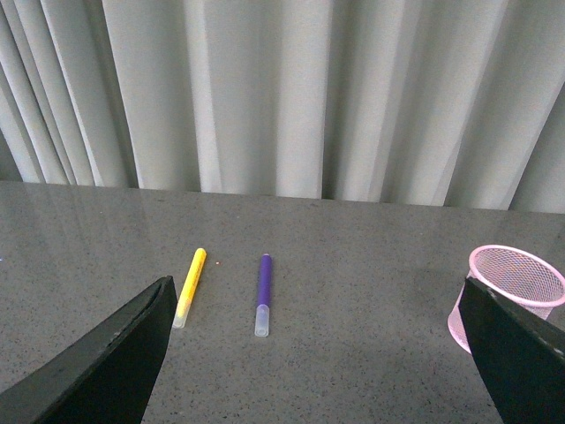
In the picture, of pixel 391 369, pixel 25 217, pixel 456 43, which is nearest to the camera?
pixel 391 369

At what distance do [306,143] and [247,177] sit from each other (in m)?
0.13

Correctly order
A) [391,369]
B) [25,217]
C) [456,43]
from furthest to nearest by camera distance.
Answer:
1. [25,217]
2. [456,43]
3. [391,369]

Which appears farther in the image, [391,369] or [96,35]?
[96,35]

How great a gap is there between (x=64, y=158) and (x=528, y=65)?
803mm

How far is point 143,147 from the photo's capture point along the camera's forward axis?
24.45 inches

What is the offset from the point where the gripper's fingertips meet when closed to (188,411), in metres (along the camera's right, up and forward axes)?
(-0.094, -0.154, 0.215)

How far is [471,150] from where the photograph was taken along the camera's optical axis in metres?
0.64

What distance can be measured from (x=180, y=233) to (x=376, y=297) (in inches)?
12.25

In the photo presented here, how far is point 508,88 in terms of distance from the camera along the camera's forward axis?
1.883ft

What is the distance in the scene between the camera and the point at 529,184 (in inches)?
26.11

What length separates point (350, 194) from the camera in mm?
675

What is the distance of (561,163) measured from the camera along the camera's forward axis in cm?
63.1

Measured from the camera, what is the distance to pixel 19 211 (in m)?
0.60

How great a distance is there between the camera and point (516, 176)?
0.63m

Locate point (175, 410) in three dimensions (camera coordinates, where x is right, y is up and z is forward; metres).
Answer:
(-0.097, -0.174, 0.316)

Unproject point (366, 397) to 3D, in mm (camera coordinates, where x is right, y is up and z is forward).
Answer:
(81, -173, 334)

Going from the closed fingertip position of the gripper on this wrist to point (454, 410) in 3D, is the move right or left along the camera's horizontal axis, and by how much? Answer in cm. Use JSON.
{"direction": "right", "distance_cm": 15.2}

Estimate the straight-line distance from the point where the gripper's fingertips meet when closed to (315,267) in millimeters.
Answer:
402

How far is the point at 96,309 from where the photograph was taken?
16.31 inches

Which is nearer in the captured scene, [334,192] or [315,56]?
[315,56]

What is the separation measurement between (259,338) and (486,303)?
330mm

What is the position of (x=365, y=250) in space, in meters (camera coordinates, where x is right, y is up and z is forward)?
(0.128, -0.051, 0.541)

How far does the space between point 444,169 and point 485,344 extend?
606 millimetres

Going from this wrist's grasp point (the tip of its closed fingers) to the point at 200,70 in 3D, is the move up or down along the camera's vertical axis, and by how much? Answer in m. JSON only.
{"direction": "up", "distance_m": 0.251}

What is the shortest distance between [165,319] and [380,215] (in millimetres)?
582
